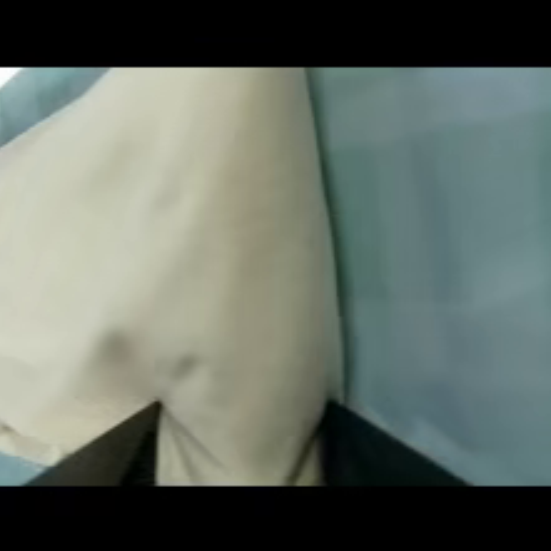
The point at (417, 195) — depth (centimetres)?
13.3 centimetres
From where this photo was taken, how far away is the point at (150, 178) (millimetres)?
163 millimetres
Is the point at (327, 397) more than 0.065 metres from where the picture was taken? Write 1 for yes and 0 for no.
1
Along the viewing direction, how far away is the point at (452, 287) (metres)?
0.132 metres
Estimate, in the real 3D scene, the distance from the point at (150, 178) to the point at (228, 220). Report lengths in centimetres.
3.3 centimetres
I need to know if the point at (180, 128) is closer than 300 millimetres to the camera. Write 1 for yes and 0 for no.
1
